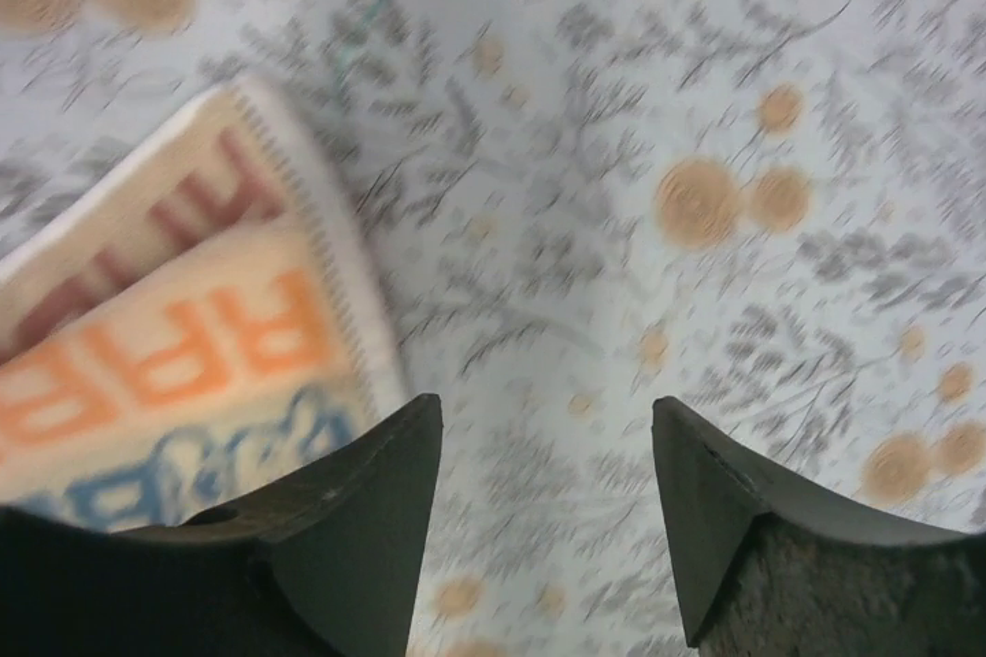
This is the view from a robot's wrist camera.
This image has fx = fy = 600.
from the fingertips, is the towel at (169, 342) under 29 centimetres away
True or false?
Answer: True
